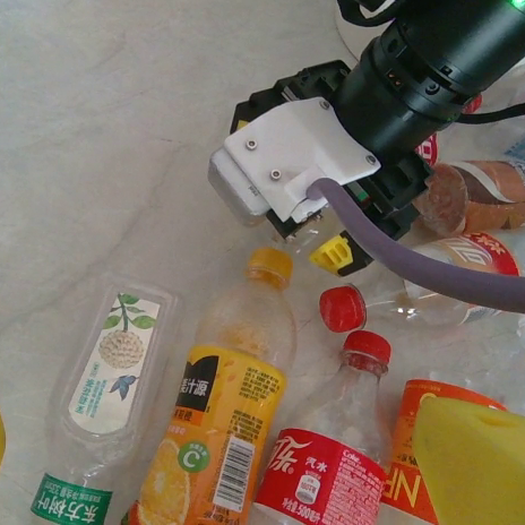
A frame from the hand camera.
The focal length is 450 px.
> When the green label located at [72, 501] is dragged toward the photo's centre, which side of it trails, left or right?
left
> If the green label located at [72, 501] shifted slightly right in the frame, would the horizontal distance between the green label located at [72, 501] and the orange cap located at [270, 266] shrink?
yes
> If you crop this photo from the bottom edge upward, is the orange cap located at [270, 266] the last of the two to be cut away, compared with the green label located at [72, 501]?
yes
